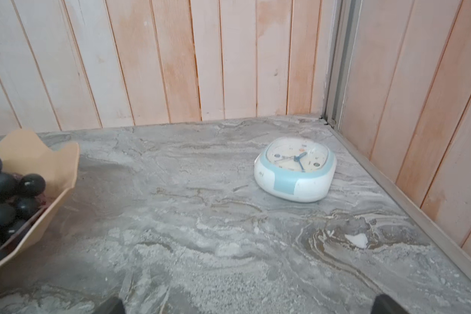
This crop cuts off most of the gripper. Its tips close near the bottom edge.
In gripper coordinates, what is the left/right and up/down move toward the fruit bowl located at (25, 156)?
10.3 inches to the left, 1.6 inches down

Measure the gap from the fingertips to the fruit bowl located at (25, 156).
approximately 13.5 inches

